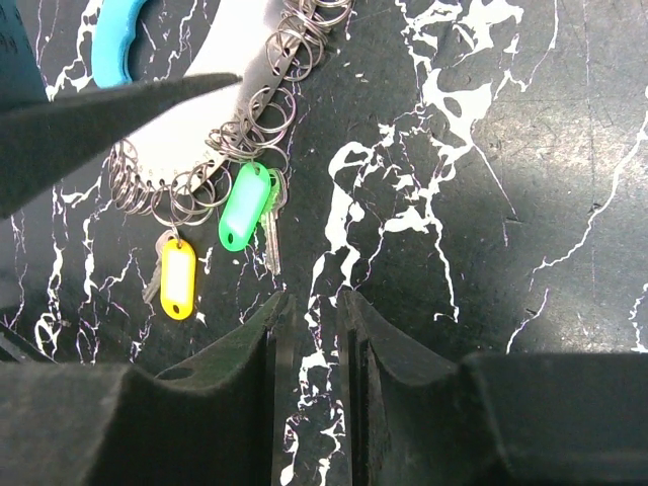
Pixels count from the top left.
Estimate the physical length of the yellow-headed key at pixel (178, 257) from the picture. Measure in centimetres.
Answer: roughly 4.6 cm
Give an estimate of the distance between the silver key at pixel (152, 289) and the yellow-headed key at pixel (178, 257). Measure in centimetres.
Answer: roughly 3.5 cm
